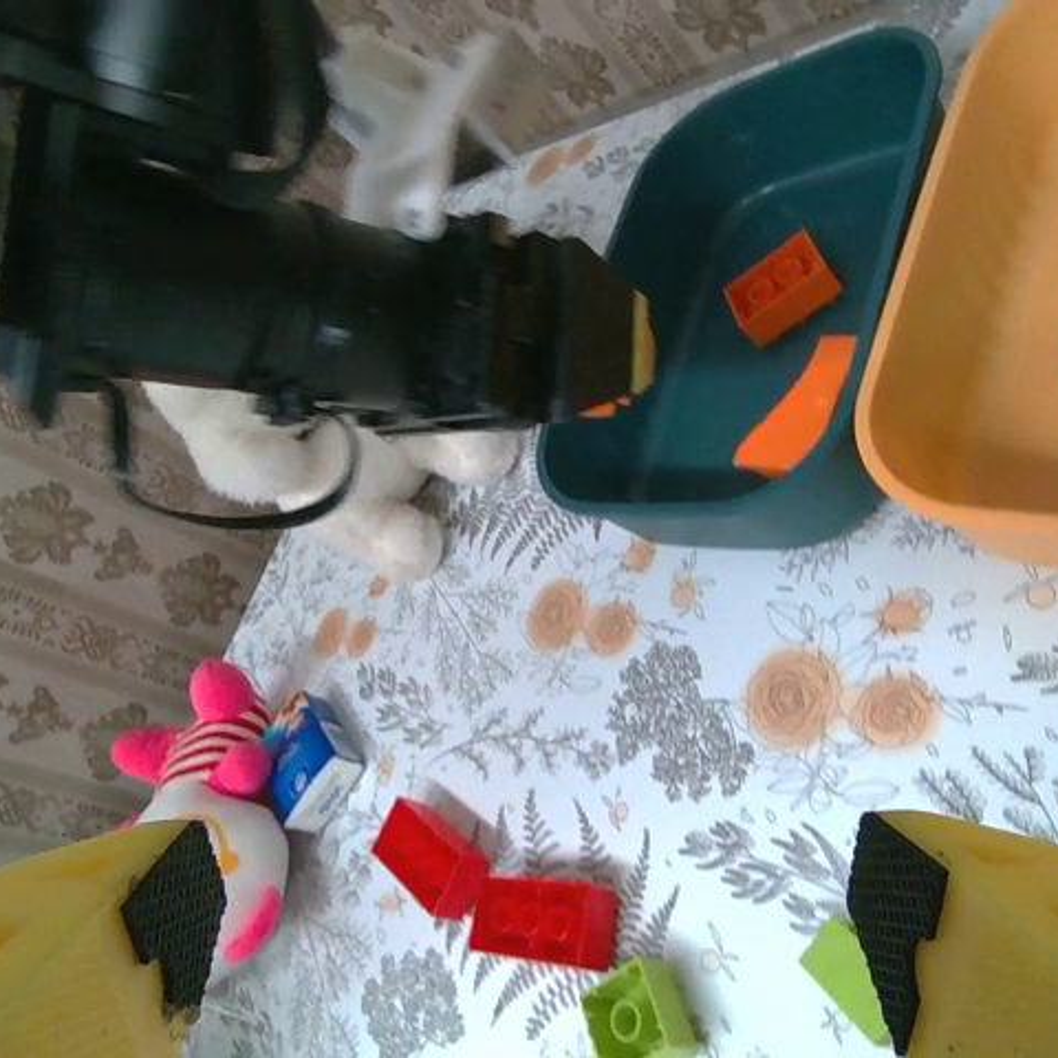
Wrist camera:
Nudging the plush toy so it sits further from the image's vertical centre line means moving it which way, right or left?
left
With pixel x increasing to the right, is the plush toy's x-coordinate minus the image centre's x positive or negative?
negative
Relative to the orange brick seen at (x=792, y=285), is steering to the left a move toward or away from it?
away from
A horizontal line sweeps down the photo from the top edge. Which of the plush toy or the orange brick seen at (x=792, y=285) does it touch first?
the orange brick
